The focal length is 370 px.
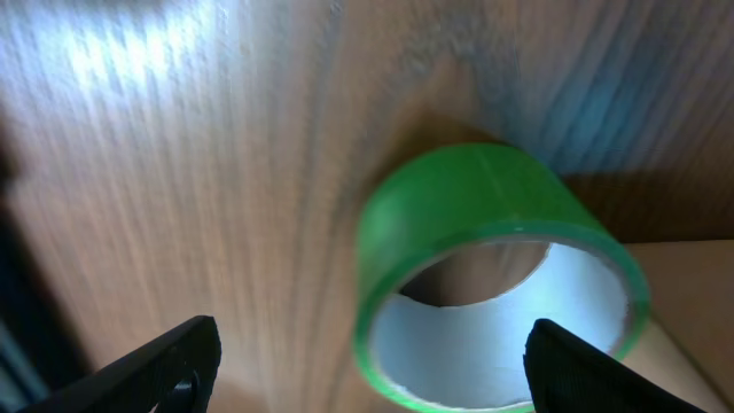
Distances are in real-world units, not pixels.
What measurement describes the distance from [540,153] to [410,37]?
68 millimetres

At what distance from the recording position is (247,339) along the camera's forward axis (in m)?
0.212

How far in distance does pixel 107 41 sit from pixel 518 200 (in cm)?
13.6

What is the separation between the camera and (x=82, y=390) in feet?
0.194

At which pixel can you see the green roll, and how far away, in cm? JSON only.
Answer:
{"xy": [482, 207], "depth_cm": 10.8}

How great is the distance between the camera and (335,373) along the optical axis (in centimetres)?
23.7

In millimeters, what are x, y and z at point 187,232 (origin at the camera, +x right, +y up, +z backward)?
(-80, -11, -163)

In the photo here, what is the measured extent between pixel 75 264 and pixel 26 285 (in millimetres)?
28

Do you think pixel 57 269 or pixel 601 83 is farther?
pixel 57 269

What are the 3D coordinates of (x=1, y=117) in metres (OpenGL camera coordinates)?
(-0.129, 0.031, -0.129)

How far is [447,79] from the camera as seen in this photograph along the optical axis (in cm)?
12.6

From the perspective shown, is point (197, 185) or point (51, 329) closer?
point (197, 185)

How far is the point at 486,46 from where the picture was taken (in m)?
0.120

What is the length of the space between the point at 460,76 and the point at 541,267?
100 millimetres

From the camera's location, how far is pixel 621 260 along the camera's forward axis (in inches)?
4.22

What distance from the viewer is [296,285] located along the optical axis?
18.6 cm

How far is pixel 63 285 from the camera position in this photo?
181mm
